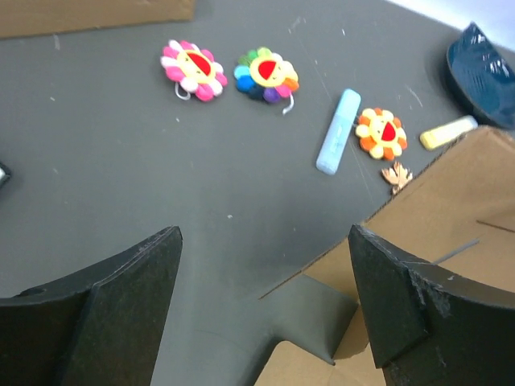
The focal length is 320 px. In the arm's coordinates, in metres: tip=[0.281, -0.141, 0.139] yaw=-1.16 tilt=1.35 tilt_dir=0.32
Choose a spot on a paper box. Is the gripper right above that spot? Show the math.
Paper box: at (440, 212)
Going straight down, the gripper lands at: (209, 280)
Error right in the picture ≈ 0.108 m
Error up in the picture ≈ 0.023 m
Picture right, in the arm's axes = (cos(yaw), sin(yaw)) = (cos(-1.16), sin(-1.16)) = (0.399, -0.917)
Picture up, in the arm's axes = (-sin(yaw), cos(yaw)) = (0.917, 0.399)
Move = error right × picture right + error up × picture up = 0.108 × (0.399, -0.917) + 0.023 × (0.917, 0.399) = (0.064, -0.090) m
Goal = tip + move = (0.281, -0.141) + (0.064, -0.090) = (0.345, -0.231) m
Length of the move = √(0.064² + (-0.090)²) = 0.110 m
Lined up (within 0.02 m)? 0.110 ≥ 0.02, so no
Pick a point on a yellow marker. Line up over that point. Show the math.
Yellow marker: at (444, 134)
Going straight down, the gripper lands at: (209, 280)
Error right in the picture ≈ 0.294 m
Error up in the picture ≈ 0.204 m
Picture right, in the arm's axes = (cos(yaw), sin(yaw)) = (cos(-1.16), sin(-1.16)) = (0.399, -0.917)
Picture up, in the arm's axes = (-sin(yaw), cos(yaw)) = (0.917, 0.399)
Move = error right × picture right + error up × picture up = 0.294 × (0.399, -0.917) + 0.204 × (0.917, 0.399) = (0.304, -0.188) m
Goal = tip + move = (0.281, -0.141) + (0.304, -0.188) = (0.585, -0.329) m
Length of the move = √(0.304² + (-0.188)²) = 0.357 m
Lined up already (within 0.02 m)? 0.357 ≥ 0.02, so no
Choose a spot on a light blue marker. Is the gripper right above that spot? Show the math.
Light blue marker: at (331, 152)
Going straight down, the gripper lands at: (209, 280)
Error right in the picture ≈ 0.116 m
Error up in the picture ≈ 0.137 m
Picture right, in the arm's axes = (cos(yaw), sin(yaw)) = (cos(-1.16), sin(-1.16)) = (0.399, -0.917)
Picture up, in the arm's axes = (-sin(yaw), cos(yaw)) = (0.917, 0.399)
Move = error right × picture right + error up × picture up = 0.116 × (0.399, -0.917) + 0.137 × (0.917, 0.399) = (0.172, -0.052) m
Goal = tip + move = (0.281, -0.141) + (0.172, -0.052) = (0.453, -0.193) m
Length of the move = √(0.172² + (-0.052)²) = 0.180 m
Lined up (within 0.02 m)? 0.180 ≥ 0.02, so no
